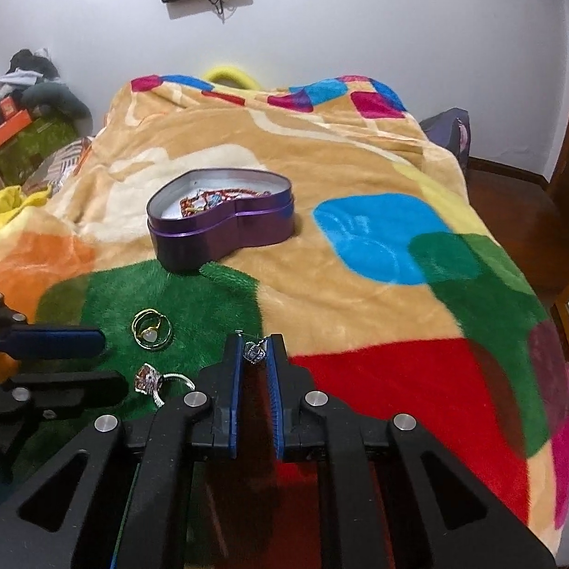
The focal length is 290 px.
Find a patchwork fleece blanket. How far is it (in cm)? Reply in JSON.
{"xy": [374, 189], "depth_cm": 21.9}
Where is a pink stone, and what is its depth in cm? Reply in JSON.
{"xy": [149, 379], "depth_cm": 12.5}
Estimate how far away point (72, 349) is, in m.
0.122
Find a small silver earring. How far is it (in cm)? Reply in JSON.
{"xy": [255, 351], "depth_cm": 12.6}
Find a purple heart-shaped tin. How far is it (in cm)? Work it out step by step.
Location: (221, 240)
Edge pixels: (150, 235), (291, 187)
Span in pixels = √((291 - 150)² + (235 - 187)²) = 149 px
True span ≈ 9.4 cm
Depth = focal length × true span / span in pixels = 290 × 9.4 / 149 = 18.3 cm
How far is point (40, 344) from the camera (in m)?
0.109
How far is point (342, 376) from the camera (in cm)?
11.3
